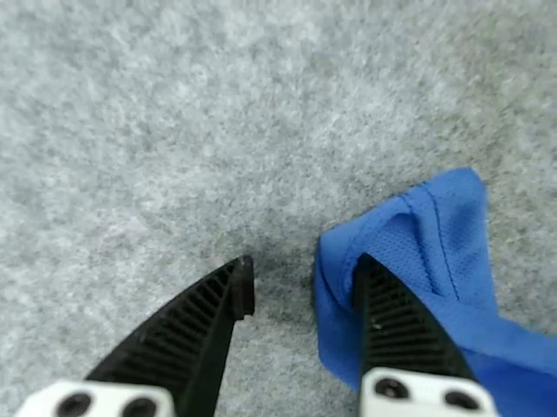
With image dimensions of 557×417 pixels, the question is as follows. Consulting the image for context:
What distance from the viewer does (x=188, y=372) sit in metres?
0.084

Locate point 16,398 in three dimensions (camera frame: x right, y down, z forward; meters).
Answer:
(-0.089, 0.069, 0.140)

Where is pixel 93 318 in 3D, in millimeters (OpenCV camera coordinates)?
(-58, 38, 131)

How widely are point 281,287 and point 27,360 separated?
3.56 inches

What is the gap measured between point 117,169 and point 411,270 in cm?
9.3

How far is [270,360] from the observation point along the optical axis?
14.1 cm

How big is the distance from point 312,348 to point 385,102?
8.7 centimetres

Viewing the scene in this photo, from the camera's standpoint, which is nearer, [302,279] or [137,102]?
[137,102]

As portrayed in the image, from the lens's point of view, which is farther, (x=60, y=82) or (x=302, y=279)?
(x=302, y=279)

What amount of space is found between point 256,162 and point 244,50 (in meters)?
0.030

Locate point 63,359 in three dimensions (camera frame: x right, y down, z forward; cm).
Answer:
(-7.0, 5.3, 13.6)

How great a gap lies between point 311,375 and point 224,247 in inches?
2.39

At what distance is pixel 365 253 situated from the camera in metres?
0.120

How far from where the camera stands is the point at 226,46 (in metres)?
0.104

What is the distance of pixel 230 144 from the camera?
113 millimetres

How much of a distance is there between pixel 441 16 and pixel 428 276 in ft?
0.245

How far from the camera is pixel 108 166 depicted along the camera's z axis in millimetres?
113

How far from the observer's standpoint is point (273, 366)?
142mm

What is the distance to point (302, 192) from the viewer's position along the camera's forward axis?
120mm

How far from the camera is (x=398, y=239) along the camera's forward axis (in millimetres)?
121

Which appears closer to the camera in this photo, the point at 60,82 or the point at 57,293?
the point at 60,82
